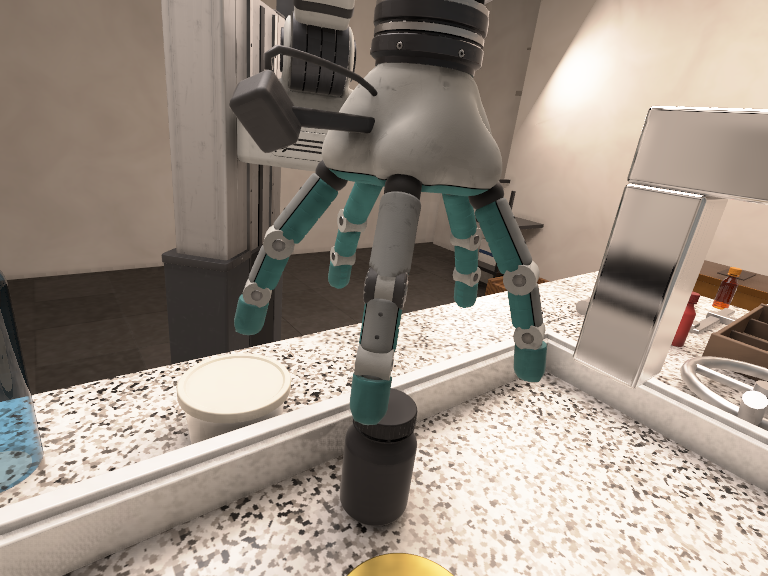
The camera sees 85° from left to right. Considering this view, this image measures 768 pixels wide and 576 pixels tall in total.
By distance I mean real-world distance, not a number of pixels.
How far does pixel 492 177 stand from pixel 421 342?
0.41m

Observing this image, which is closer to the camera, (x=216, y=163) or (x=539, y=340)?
(x=539, y=340)

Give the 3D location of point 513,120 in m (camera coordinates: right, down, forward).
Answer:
(1.188, -1.536, 3.871)

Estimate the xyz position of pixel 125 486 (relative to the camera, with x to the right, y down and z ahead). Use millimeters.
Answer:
(-166, 127, 271)

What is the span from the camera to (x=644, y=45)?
9.150ft

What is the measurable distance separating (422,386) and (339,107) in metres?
0.56

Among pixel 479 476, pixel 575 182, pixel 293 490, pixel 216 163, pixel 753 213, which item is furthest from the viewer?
pixel 575 182

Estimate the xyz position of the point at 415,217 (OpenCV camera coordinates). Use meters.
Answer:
(0.015, -0.033, 0.199)

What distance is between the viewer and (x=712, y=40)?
2511 millimetres

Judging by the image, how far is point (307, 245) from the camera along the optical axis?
155.95 inches

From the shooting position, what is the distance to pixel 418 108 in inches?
7.91

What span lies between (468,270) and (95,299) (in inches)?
114.69

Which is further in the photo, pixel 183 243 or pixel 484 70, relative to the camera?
pixel 484 70

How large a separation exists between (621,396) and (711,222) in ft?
1.25

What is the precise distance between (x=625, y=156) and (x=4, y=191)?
4.03m

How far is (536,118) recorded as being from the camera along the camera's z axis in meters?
3.46

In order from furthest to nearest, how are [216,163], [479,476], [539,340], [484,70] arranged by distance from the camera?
[484,70], [216,163], [479,476], [539,340]

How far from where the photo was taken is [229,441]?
0.31 m

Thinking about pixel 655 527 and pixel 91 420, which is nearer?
pixel 655 527

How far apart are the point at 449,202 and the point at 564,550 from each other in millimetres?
268

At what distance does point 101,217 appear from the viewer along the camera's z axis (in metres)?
2.90

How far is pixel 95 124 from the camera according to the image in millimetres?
2704

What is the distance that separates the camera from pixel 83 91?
8.575 feet
